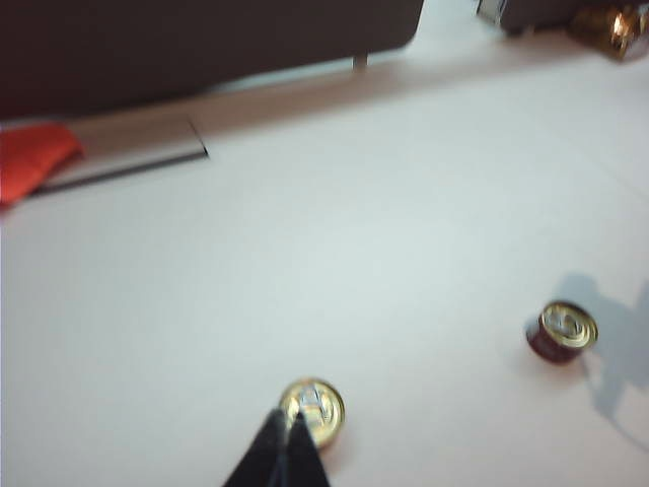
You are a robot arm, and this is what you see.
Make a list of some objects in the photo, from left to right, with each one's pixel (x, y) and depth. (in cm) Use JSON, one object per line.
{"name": "red cloth", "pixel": [29, 154], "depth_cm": 55.6}
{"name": "dark grey panel", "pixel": [59, 56], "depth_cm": 55.1}
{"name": "small gold tin can", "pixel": [321, 407], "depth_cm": 33.9}
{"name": "small gold tin can", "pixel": [563, 330], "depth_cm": 44.4}
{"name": "shiny gold object", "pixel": [568, 325], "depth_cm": 44.7}
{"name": "shiny gold object", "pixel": [620, 33], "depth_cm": 90.4}

